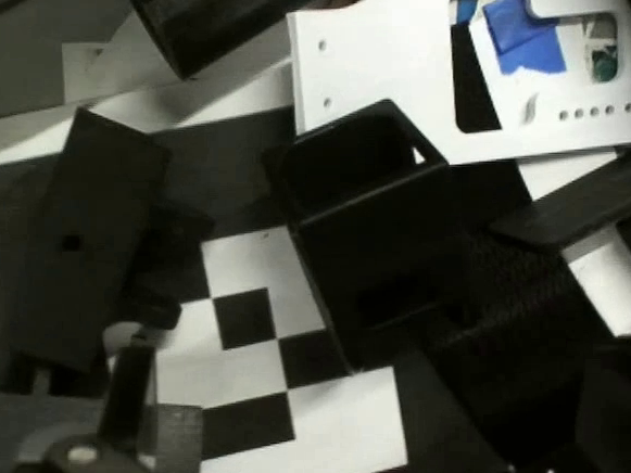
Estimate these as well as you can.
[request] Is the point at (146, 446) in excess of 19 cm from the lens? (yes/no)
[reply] No.
